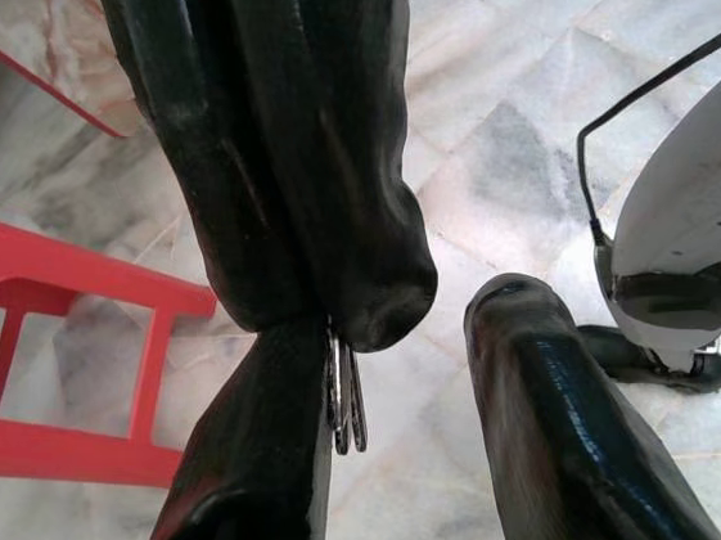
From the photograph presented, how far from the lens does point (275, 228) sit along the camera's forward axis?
70 millimetres

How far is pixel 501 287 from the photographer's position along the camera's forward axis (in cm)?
8.7

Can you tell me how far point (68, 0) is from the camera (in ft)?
2.26

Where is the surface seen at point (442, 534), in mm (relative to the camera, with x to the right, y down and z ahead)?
(105, 338, 657)

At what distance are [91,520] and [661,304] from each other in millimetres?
899

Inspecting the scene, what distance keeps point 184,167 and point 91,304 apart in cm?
101.4

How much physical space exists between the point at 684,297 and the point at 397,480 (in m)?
0.47

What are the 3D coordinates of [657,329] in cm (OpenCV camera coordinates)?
(22.9, 4.6, 39.8)

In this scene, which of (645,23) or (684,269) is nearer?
(684,269)

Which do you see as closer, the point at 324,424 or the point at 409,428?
the point at 324,424

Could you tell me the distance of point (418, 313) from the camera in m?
0.09

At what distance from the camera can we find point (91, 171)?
103.7cm

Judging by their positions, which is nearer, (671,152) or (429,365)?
(671,152)

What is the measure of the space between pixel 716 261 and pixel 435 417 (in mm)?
457

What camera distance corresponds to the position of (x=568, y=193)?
2.486 ft

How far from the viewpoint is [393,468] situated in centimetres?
70.4

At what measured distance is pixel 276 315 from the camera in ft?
0.26

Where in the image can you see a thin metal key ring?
(345, 408)
